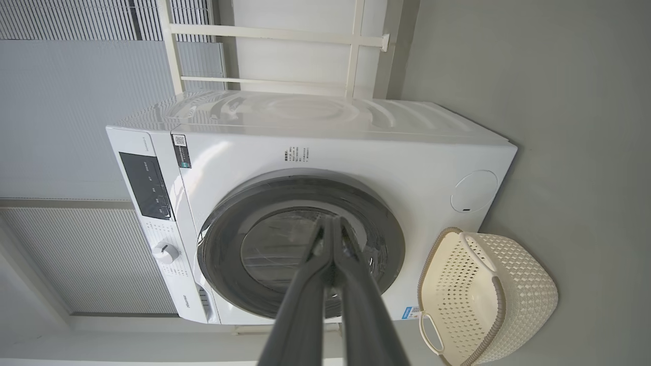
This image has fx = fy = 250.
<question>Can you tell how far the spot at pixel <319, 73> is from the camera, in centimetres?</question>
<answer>about 112.6 cm</answer>
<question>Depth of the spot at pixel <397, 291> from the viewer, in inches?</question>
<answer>about 25.8 in</answer>
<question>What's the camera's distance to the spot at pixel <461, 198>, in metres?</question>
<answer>about 0.527 m</answer>
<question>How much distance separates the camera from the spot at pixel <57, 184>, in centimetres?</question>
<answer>about 123.2 cm</answer>
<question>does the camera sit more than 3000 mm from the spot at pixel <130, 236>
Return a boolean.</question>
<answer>false</answer>
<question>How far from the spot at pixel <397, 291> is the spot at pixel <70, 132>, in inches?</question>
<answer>about 60.6 in</answer>
